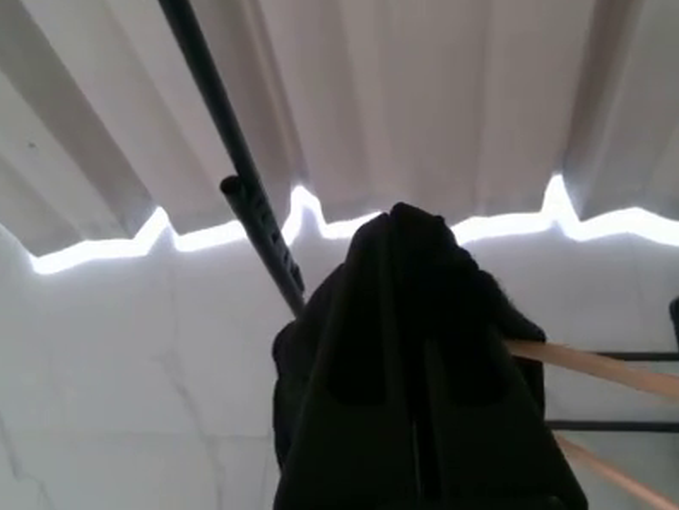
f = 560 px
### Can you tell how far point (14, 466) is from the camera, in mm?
1230 mm

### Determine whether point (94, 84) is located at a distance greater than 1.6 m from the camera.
No

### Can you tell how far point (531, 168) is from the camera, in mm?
1084 mm

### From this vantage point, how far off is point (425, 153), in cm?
104 cm

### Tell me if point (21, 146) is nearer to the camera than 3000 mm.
Yes

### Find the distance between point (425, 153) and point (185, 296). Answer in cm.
67 cm

